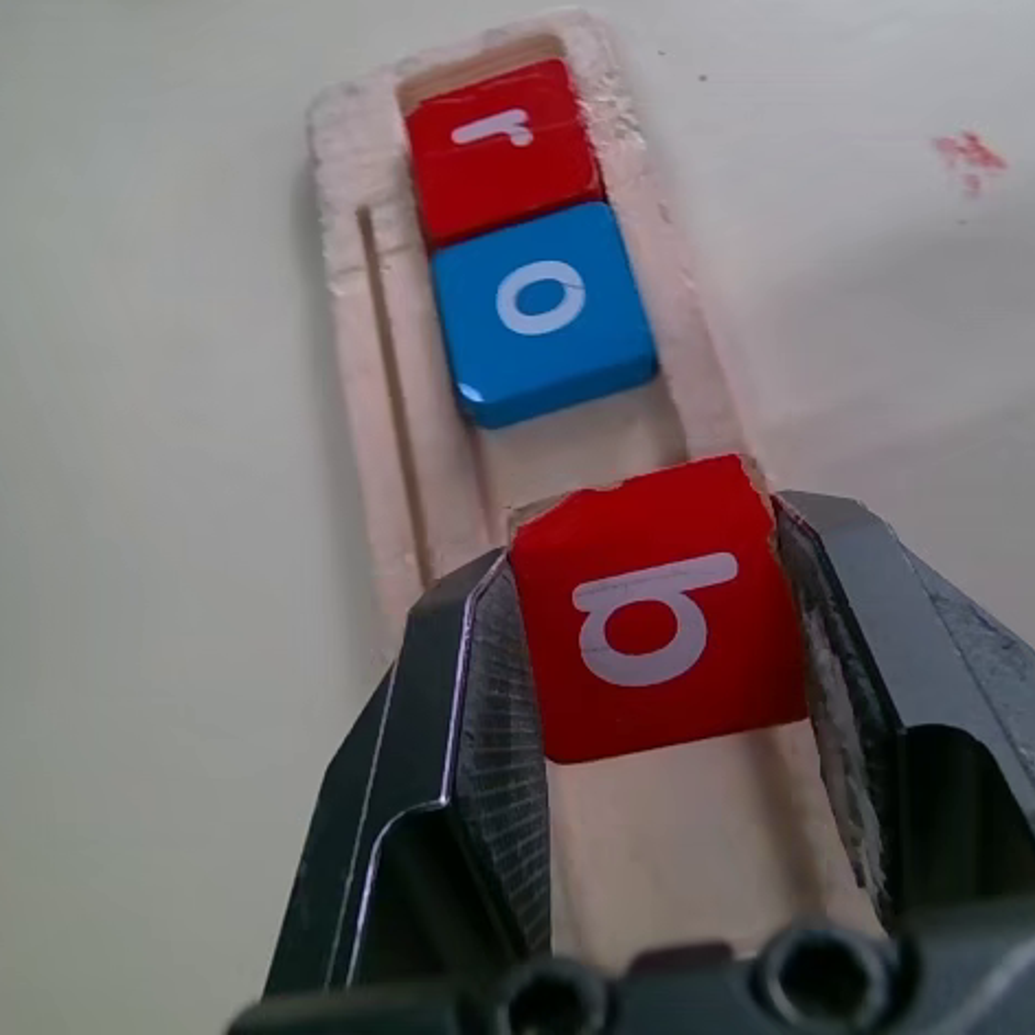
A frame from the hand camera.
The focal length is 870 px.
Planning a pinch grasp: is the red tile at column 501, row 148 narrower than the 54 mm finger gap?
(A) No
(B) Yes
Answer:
B
